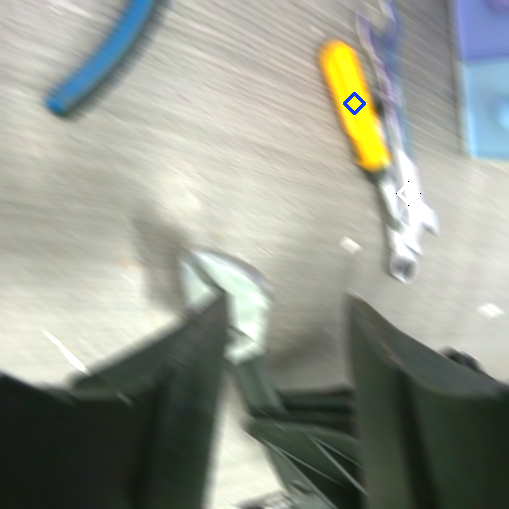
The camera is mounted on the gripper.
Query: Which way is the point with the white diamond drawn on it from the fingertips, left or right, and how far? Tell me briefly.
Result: Maybe 8.5cm to the right.
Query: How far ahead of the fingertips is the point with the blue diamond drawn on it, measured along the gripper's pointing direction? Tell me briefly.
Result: 13.6cm or so.
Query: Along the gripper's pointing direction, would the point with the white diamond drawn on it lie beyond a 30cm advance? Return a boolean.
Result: false
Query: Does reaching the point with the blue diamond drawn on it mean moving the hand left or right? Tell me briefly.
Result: My answer: right.
